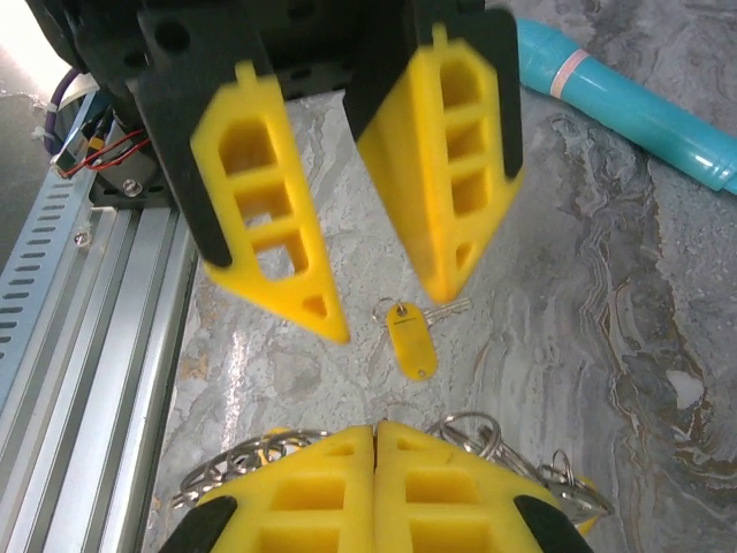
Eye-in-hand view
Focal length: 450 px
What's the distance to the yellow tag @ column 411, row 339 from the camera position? Maybe 26.7 cm.
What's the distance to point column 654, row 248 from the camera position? Maybe 29.3 cm.
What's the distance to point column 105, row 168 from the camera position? Maybe 34.4 cm.
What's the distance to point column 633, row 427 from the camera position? Maybe 23.8 cm.
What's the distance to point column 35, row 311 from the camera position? Maybe 29.6 cm.
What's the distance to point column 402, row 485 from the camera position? Maybe 6.8 cm.
